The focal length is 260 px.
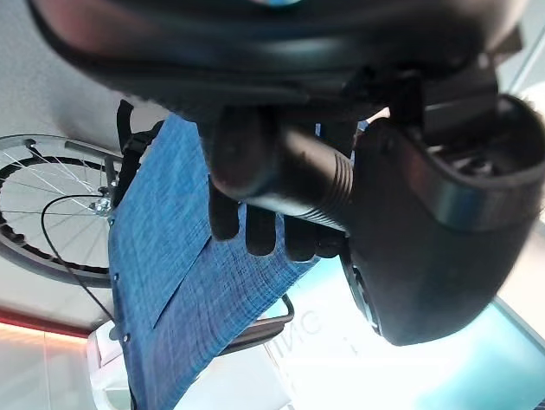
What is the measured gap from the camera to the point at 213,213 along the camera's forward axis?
0.475 ft

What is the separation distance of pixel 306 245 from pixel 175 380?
0.26 meters

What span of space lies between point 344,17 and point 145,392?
1.467 feet

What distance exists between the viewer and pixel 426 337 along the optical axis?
0.200 feet

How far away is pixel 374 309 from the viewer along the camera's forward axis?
7.1cm

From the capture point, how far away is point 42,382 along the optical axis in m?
1.03

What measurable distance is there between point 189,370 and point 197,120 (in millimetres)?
286

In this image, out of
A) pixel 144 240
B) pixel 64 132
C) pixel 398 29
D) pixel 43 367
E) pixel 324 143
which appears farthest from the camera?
pixel 43 367

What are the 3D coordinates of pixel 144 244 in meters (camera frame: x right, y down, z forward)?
(-0.214, 0.067, 0.445)

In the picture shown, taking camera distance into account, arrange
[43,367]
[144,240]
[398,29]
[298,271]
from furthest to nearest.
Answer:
[43,367], [144,240], [298,271], [398,29]

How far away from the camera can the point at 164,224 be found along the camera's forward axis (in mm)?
403

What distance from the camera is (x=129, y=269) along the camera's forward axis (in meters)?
0.47

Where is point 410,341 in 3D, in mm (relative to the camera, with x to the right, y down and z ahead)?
(36, 36, 65)

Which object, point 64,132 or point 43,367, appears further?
point 43,367

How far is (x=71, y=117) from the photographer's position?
0.62 meters

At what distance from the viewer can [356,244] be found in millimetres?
72

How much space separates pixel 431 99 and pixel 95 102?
75.0 centimetres

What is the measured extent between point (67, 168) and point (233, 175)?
789 millimetres

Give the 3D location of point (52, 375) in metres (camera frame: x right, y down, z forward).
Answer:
(-0.895, 0.693, 1.063)

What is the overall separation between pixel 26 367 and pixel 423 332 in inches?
58.33

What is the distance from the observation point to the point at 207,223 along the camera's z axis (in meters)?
0.31

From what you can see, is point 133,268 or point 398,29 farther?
point 133,268

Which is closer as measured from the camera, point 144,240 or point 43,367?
point 144,240
